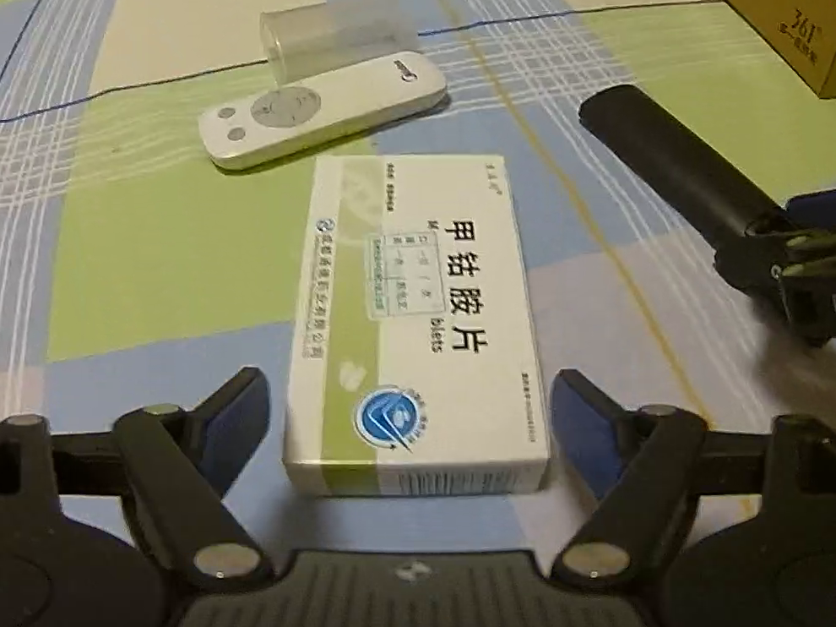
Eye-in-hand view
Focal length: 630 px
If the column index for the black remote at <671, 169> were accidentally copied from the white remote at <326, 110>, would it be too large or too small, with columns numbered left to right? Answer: Too small
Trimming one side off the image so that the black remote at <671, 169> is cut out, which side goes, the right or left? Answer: Right
